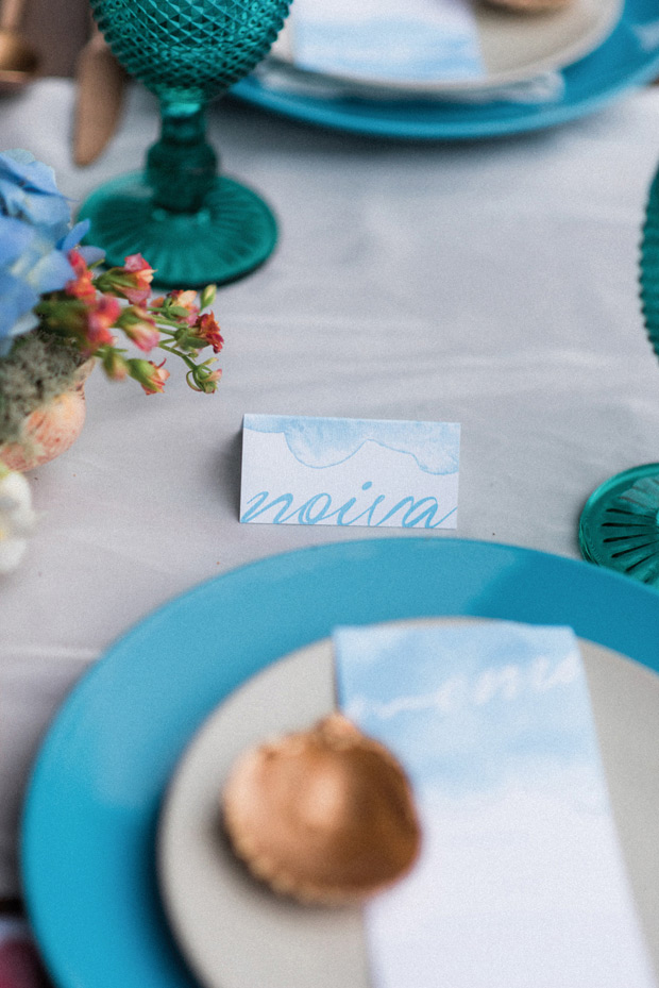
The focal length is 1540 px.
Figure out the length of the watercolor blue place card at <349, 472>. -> 0.083 metres.
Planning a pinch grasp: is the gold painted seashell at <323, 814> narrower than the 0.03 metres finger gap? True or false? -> False.
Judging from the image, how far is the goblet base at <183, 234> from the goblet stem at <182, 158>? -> 0.034 metres.
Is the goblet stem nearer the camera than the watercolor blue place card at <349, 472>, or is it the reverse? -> The watercolor blue place card.
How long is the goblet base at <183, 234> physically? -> 0.091 metres.
